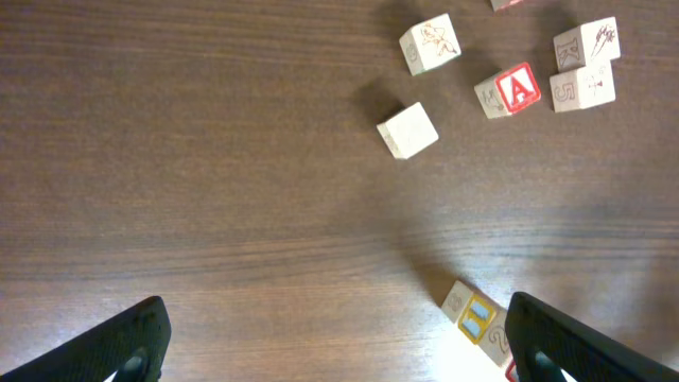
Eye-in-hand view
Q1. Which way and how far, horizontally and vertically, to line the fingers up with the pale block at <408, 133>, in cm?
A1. 4.9 cm right, then 0.1 cm up

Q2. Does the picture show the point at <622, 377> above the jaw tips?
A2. no

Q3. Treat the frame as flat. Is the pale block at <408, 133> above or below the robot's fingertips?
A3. above

